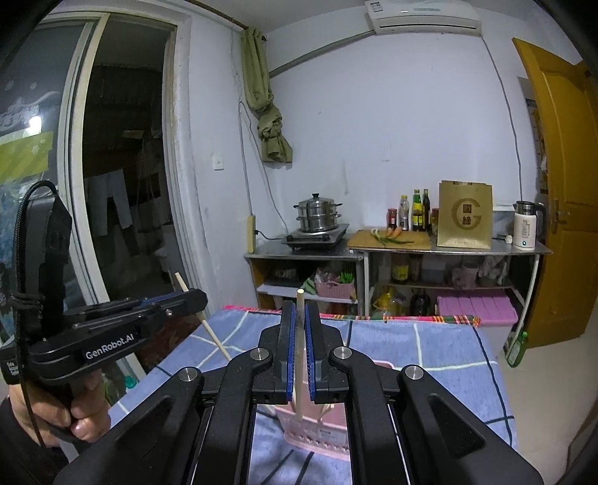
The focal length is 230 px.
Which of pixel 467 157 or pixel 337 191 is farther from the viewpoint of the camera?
pixel 337 191

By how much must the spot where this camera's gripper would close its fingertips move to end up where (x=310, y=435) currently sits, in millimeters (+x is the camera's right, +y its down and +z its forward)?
(17, 222, 114)

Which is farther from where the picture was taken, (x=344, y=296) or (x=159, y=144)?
(x=159, y=144)

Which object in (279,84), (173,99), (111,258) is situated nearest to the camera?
(173,99)

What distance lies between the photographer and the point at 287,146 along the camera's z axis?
5.219 ft

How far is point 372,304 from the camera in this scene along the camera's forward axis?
4.466 feet

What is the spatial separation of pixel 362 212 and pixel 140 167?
9.091ft

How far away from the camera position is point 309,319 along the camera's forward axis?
0.103 meters

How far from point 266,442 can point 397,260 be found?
4.350ft

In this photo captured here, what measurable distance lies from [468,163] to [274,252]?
140.0 cm

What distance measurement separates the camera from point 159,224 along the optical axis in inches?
107.07

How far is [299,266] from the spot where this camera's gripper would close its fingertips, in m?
1.381

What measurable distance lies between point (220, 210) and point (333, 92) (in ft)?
3.756

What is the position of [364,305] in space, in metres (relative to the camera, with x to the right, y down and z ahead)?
(0.379, 0.313, 1.241)

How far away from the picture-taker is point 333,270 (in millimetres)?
1302

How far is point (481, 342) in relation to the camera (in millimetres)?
375

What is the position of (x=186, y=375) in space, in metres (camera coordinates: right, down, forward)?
(-0.039, 0.044, 0.065)

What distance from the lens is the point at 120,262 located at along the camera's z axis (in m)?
2.639

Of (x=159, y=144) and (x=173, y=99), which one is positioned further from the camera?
(x=159, y=144)

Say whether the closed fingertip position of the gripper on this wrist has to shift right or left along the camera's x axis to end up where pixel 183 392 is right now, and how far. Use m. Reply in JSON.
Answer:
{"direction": "left", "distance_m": 0.038}

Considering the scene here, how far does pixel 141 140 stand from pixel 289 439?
3.329m

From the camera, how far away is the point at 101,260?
2334 mm

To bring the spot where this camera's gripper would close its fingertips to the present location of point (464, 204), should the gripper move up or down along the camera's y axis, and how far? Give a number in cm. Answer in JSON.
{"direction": "up", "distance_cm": 24.8}

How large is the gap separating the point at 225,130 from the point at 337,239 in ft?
3.124

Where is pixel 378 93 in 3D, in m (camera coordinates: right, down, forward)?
(0.551, -1.070, 1.221)

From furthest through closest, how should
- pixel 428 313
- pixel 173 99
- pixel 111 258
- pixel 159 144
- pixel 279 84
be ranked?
1. pixel 111 258
2. pixel 159 144
3. pixel 279 84
4. pixel 428 313
5. pixel 173 99

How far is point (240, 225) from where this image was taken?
139.0cm
